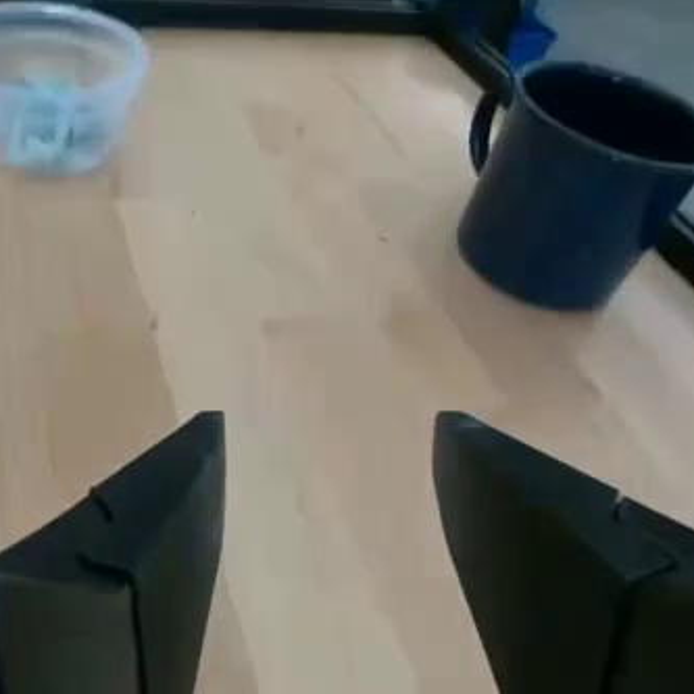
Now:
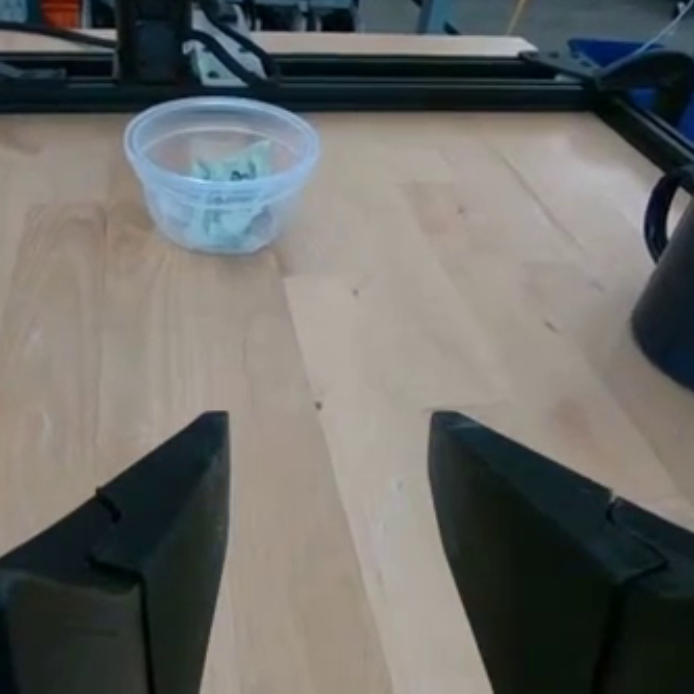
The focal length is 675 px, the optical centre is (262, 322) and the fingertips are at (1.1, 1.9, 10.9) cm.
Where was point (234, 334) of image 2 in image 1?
[63, 261]
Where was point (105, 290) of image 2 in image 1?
out of view
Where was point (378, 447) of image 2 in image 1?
[217, 364]
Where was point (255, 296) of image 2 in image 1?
[85, 220]
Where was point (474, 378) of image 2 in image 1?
[313, 293]
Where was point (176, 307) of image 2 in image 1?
out of view
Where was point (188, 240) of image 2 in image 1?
[9, 161]
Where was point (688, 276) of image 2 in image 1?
[506, 185]
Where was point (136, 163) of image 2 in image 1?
out of view
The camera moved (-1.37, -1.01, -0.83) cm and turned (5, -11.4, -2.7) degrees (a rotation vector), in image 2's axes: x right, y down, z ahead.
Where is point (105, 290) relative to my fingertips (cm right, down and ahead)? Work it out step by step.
Same point in image 1: out of view, so can't triangulate
Depth ≈ 34.1 cm
Right of the camera = (x - centre x) · depth / focal length = (105 - 262) · 34.1 / 675 = -7.9 cm
Down from the camera = (y - centre y) · depth / focal length = (290 - 322) · 34.1 / 675 = -1.6 cm
Offset = (right, down, depth) - fingertips = (-7.9, -1.6, 34.1) - (1.1, 1.9, 10.9) = (-9.0, -3.5, 23.2) cm
Is that point where the fingertips would close? no
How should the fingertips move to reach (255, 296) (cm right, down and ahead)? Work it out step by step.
Same point in image 1: (85, 220)
Lens distortion: small
Without the rotation = (85, 220) rotated by (-5, 11.4, 2.7) degrees = (228, 277)
Shift in x = 228 - 255 = -27 px
Pixels from centre = 228 - 262 = -34 px
Depth = (focal length · move right - pixels from centre · move ahead) / shift = (675 · (-1.37) - (-34) · (-0.83)) / (-27) = (-924.75 - 28.22) / (-27) = -952.97 / (-27) = 35.3 cm
Right of the camera = (x - centre x) · depth / focal length = (255 - 262) · 35.3 / 675 = -0.4 cm
Down from the camera = (y - centre y) · depth / focal length = (296 - 322) · 35.3 / 675 = -1.4 cm
Offset = (right, down, depth) - fingertips = (-0.4, -1.4, 35.3) - (1.1, 1.9, 10.9) = (-1.5, -3.3, 24.4) cm
Is that point where the fingertips would close? no
